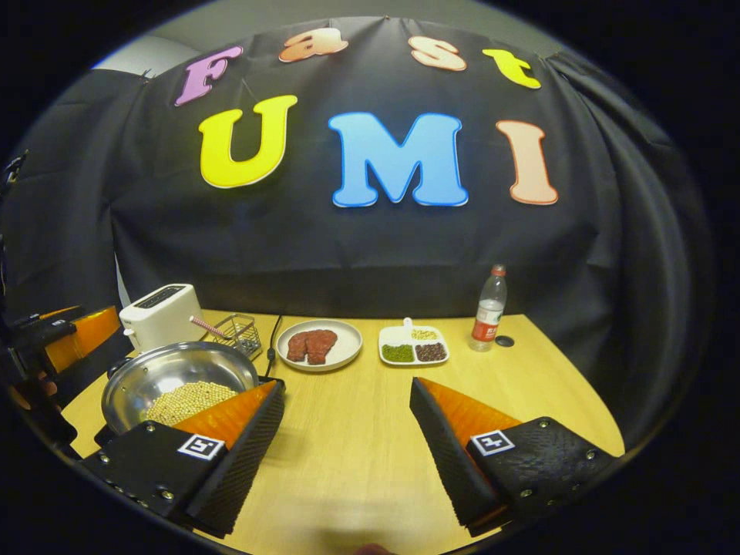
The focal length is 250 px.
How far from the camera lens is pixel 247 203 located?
0.594m

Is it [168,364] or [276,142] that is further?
[276,142]

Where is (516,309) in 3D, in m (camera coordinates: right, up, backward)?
(0.450, -0.106, -0.661)

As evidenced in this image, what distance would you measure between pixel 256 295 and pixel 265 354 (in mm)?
242

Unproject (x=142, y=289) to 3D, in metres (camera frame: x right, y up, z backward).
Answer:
(-0.859, -0.045, -0.645)

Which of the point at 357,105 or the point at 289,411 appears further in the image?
the point at 357,105

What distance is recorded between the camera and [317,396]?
406 millimetres

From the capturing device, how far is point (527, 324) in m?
0.614

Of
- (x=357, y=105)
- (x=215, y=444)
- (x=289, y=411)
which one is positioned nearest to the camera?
(x=215, y=444)

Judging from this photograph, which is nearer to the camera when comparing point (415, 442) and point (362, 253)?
point (415, 442)

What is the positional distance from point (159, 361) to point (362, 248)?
534mm

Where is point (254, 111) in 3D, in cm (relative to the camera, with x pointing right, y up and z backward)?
(-31.2, 55.3, -50.5)

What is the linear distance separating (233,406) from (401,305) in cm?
60.0

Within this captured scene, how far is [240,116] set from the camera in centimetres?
50.8

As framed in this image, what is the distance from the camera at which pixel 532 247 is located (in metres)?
0.593

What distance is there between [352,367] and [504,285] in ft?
1.250

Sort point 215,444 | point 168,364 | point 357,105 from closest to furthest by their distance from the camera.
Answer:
point 215,444 → point 168,364 → point 357,105

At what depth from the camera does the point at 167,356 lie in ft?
0.936

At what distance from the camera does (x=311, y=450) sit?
28.0 cm

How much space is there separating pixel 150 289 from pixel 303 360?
2.319 feet

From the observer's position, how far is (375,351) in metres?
0.552

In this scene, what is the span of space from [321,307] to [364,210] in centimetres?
33.0

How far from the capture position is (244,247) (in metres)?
0.637
